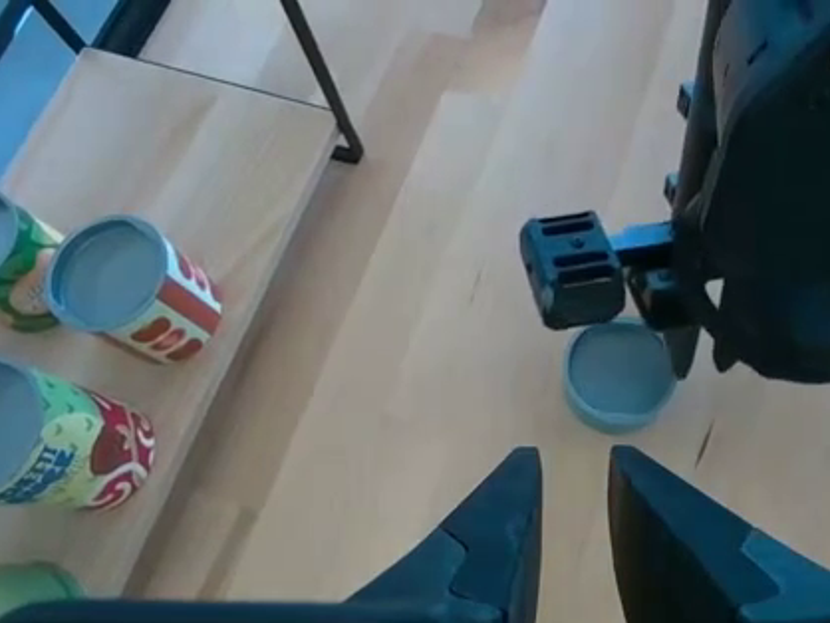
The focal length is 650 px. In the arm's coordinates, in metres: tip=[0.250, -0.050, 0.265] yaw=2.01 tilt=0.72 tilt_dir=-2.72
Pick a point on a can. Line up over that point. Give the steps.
Can: at (12, 437)
Going straight down, the gripper lands at: (520, 570)
Gap right in the picture ≈ -0.224 m
Gap up in the picture ≈ 0.048 m
Picture right, in the arm's axes = (cos(yaw), sin(yaw)) = (cos(2.01), sin(2.01)) = (-0.425, 0.905)
Picture up, in the arm's axes = (-sin(yaw), cos(yaw)) = (-0.905, -0.425)
Move = gap right × picture right + gap up × picture up = -0.224 × (-0.425, 0.905) + 0.048 × (-0.905, -0.425) = (0.052, -0.223) m
Target = tip + move = (0.250, -0.050) + (0.052, -0.223) = (0.302, -0.273) m
Distance to move = √(0.052² + (-0.223)²) = 0.229 m
Lined up to begin with (within 0.02 m)? 0.229 ≥ 0.02, so no
